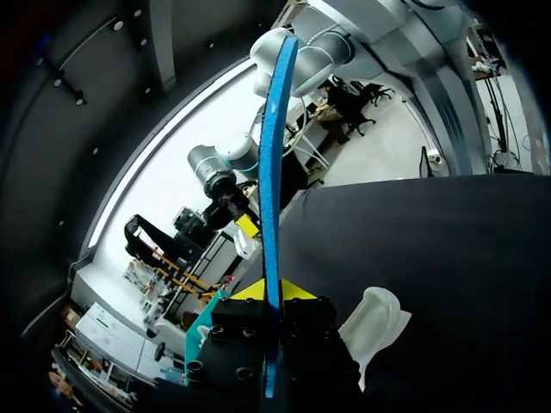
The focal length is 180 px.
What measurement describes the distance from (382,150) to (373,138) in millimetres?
518

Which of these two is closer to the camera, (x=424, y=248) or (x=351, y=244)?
(x=424, y=248)

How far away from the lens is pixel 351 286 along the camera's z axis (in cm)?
39.5

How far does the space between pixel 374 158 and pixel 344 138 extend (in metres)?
1.259

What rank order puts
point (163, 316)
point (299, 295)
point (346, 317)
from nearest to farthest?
point (299, 295)
point (346, 317)
point (163, 316)

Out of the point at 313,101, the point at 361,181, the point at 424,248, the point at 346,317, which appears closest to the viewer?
the point at 424,248

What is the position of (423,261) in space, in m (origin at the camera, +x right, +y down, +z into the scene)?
(0.313, 0.105, 0.276)

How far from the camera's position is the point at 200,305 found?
2558mm

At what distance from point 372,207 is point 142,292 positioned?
3769 millimetres

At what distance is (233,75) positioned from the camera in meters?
2.775

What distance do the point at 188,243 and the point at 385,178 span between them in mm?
2714

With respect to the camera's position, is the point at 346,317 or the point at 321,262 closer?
the point at 346,317

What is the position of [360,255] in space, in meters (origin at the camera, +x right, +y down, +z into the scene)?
(0.231, 0.120, 0.439)

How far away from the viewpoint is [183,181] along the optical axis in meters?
2.781

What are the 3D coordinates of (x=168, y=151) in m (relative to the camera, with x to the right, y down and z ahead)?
(-1.840, -1.048, 2.664)

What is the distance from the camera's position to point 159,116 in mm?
2274

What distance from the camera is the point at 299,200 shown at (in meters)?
1.022

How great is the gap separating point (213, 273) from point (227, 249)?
531 millimetres

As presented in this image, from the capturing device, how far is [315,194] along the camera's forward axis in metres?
0.906

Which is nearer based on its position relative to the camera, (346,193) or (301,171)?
(346,193)

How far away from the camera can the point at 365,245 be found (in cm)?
44.6

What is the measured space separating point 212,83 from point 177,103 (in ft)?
2.319

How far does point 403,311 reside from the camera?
0.749 ft
